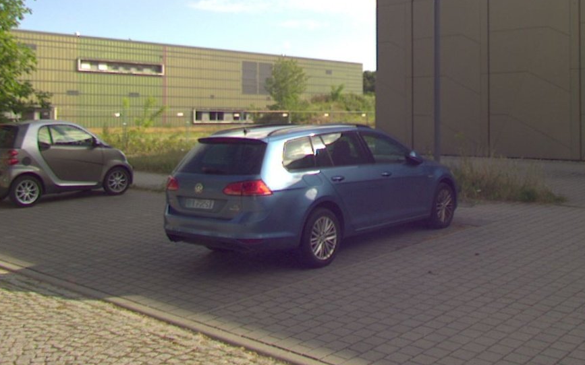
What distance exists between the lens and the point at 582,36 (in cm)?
1749

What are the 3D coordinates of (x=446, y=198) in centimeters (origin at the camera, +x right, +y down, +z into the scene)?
(211, 22, 919)

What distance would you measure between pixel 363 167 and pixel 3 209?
7.58 m

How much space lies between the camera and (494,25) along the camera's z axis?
63.3ft

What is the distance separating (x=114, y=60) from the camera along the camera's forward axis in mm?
75239

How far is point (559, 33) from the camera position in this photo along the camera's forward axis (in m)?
17.9

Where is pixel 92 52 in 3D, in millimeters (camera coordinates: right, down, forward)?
(-21726, -13771, 73376)

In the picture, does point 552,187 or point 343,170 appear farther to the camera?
point 552,187

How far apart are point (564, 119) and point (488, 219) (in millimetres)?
9797

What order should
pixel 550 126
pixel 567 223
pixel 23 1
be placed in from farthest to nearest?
pixel 550 126 > pixel 23 1 > pixel 567 223

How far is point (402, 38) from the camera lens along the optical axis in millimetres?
21486

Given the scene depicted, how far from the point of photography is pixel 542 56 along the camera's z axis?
18.3m

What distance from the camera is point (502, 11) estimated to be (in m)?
19.1

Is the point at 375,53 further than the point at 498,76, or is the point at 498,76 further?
the point at 375,53

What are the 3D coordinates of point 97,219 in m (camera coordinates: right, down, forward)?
(-3.06, 0.55, 10.91)

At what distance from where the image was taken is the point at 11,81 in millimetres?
16168

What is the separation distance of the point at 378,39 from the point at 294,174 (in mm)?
16166

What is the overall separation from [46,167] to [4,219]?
1853 millimetres

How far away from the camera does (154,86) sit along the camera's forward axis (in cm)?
7933

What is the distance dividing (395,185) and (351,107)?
71.3 meters

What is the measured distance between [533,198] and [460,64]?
9.82m

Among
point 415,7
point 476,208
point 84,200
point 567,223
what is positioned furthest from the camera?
point 415,7

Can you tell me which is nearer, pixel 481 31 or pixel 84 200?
pixel 84 200
